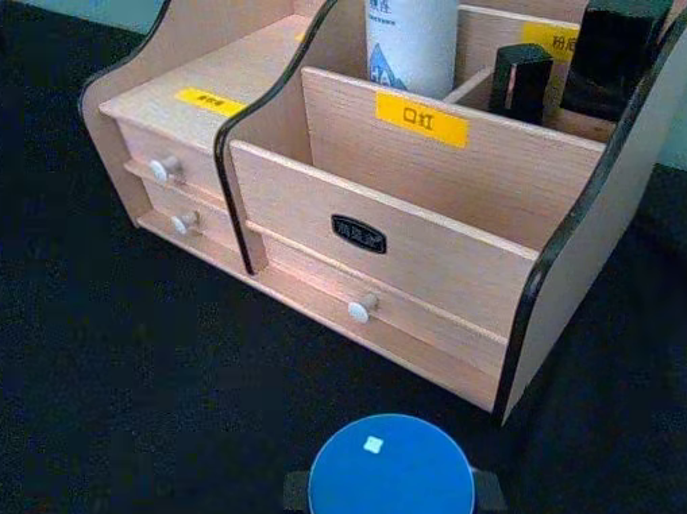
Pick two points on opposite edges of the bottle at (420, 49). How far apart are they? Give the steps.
Physical size ≈ 4.3 cm
Opposite edges: (367, 49), (455, 49)
Apparent size = 455 - 367 = 88 px
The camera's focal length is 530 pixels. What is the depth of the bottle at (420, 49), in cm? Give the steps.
Depth = focal length × physical size / apparent size = 530 × 4.3 / 88 = 25.9 cm
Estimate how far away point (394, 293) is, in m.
0.25
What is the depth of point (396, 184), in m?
0.28
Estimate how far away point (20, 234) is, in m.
0.37
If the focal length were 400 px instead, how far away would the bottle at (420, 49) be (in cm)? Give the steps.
Depth = focal length × physical size / apparent size = 400 × 4.3 / 88 = 19.5 cm
